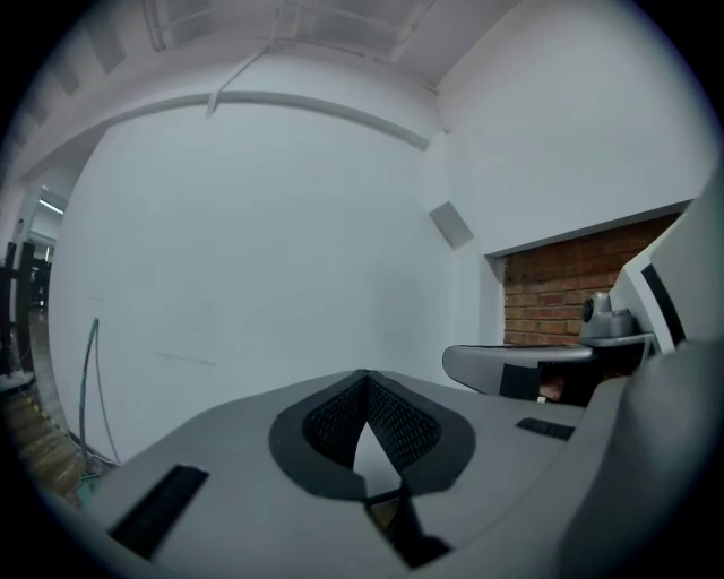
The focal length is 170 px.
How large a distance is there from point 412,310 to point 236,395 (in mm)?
763

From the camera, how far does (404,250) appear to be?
73.9cm

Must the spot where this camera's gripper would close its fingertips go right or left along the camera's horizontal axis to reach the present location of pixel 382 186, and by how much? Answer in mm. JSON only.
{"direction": "right", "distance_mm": 87}

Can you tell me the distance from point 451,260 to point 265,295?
873 millimetres

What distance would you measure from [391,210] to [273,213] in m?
0.503

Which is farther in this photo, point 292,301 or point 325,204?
point 325,204

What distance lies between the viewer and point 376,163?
0.733 metres

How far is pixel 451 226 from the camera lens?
76.8cm

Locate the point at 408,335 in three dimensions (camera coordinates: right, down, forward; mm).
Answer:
(201, 207, 714)

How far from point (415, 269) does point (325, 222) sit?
441 mm

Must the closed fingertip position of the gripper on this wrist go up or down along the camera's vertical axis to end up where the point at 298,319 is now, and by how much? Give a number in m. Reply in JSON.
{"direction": "down", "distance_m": 0.056}

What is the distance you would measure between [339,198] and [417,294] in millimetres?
536

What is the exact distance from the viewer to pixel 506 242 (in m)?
0.595

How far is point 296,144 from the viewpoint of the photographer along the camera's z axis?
59.9 cm

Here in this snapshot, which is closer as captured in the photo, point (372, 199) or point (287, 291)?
point (287, 291)

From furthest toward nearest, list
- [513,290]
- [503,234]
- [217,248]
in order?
1. [513,290]
2. [503,234]
3. [217,248]

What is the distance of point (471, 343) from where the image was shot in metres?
0.672

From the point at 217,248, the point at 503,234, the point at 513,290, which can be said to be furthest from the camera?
the point at 513,290

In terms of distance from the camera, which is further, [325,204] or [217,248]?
[325,204]

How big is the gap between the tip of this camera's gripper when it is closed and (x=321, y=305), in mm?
510

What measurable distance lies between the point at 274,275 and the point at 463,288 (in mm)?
823

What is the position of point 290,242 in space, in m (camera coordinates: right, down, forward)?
(-0.260, -0.163, 0.573)

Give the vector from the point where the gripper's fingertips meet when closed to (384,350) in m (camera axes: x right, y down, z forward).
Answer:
(0.078, 0.200, 0.556)

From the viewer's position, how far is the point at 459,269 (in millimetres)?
790

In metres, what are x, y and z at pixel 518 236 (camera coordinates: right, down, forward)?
(0.639, -0.210, 0.539)

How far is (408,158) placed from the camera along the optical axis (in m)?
0.814

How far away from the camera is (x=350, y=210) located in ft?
2.177
